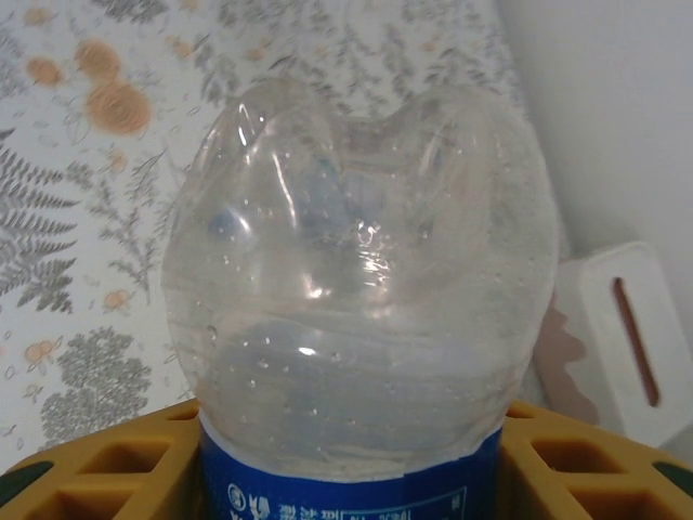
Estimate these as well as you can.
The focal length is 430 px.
[request] Relative to my fingertips, how far to the side is the blue label?
[reply] Approximately 0.6 in right.
